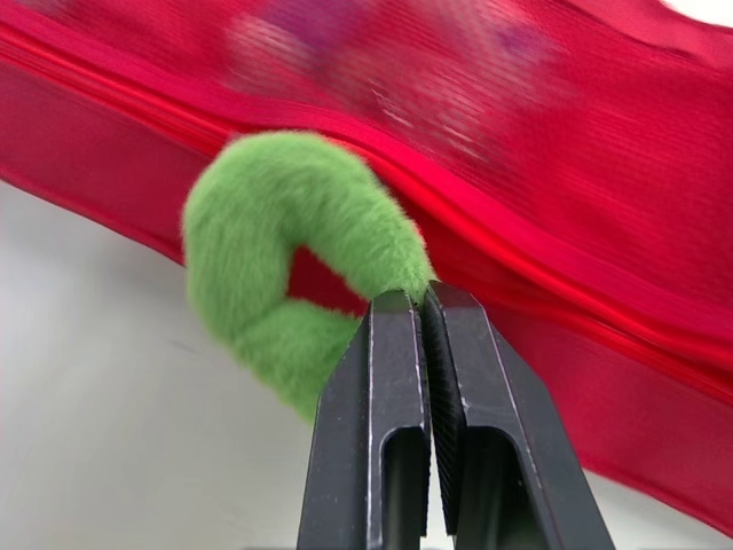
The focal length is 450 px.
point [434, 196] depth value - 11.4 cm.
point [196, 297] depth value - 9.2 cm.
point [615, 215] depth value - 12.6 cm.
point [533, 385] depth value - 6.5 cm.
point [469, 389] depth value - 6.3 cm.
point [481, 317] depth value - 7.5 cm.
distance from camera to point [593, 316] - 10.9 cm.
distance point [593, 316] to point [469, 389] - 6.2 cm.
